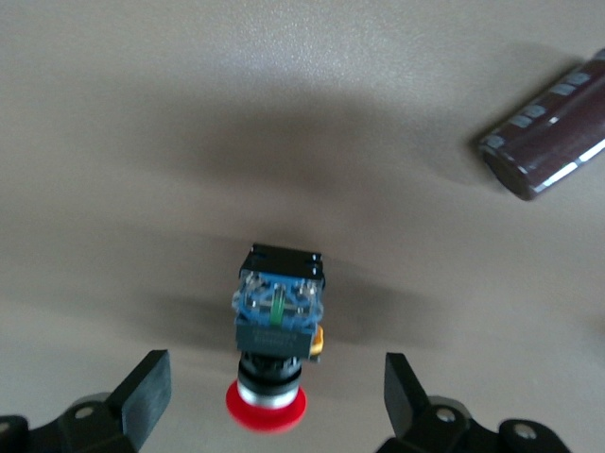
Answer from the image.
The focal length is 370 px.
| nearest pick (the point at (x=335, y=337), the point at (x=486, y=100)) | the point at (x=486, y=100) |
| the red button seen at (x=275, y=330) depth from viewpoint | 15.0 cm |
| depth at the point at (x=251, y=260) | 15.3 cm |
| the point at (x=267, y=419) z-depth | 16.4 cm |
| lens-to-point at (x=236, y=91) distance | 14.5 cm |
